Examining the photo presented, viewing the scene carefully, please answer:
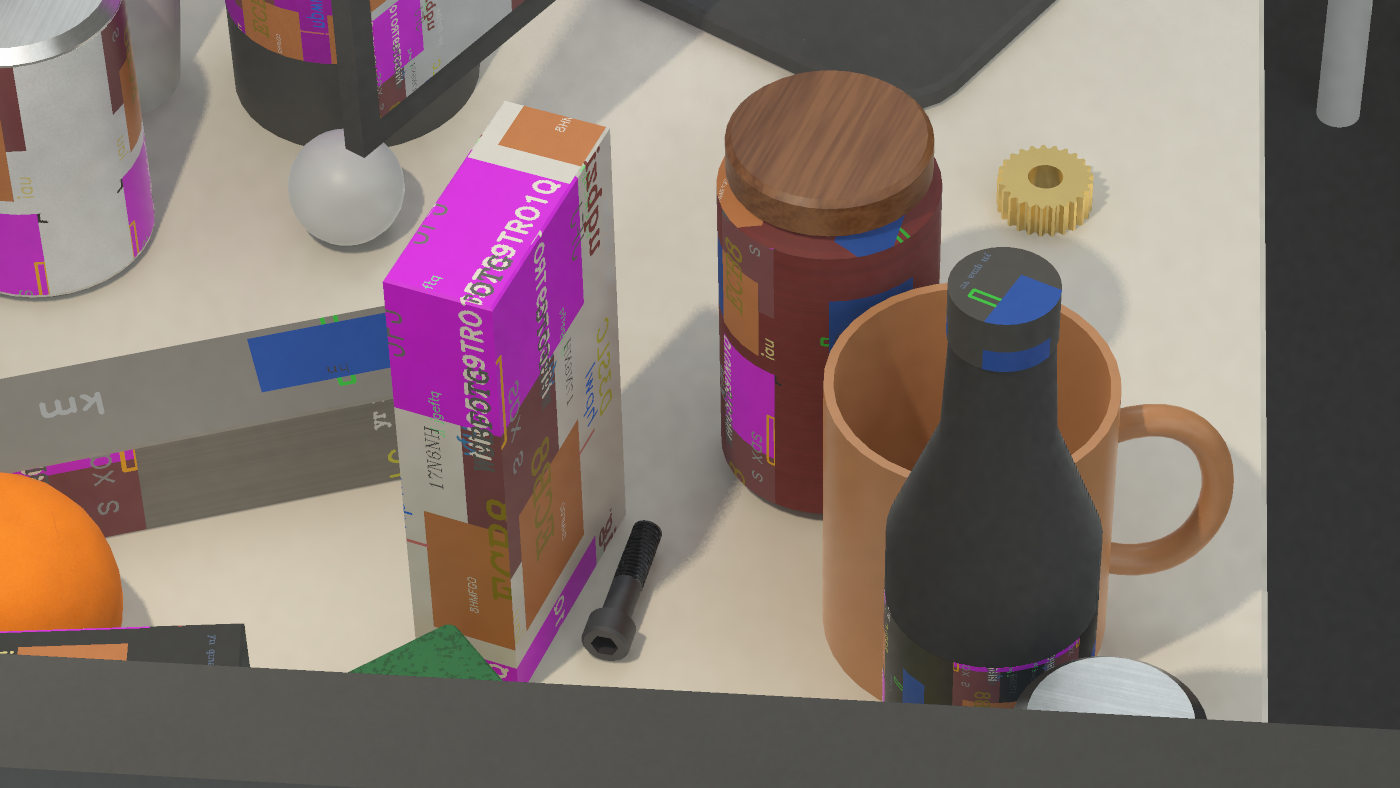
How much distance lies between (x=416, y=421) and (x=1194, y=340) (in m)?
0.308

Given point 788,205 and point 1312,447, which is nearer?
point 788,205

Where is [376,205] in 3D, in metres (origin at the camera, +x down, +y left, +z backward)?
(-0.064, 0.109, -1.486)

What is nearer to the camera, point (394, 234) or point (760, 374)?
point (760, 374)

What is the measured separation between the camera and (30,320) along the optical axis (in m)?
1.485

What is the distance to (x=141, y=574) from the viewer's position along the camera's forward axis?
1.399 m

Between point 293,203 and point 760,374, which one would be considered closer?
point 760,374

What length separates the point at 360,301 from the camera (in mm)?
1489

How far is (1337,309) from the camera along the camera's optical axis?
107.39 inches

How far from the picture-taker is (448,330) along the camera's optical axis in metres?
1.256

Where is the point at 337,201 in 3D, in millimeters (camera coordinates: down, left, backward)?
(-65, 122, -1481)

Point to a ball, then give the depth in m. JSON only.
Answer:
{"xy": [345, 190], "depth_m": 1.481}

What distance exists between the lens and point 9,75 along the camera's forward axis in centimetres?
141.8

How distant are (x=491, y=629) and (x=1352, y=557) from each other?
131.5 cm

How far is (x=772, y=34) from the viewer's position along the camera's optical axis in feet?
5.151

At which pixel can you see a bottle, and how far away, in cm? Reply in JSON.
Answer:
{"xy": [992, 506], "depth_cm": 118.1}

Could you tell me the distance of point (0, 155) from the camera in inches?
56.79

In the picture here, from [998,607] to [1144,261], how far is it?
0.327m

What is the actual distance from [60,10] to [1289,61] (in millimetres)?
1589
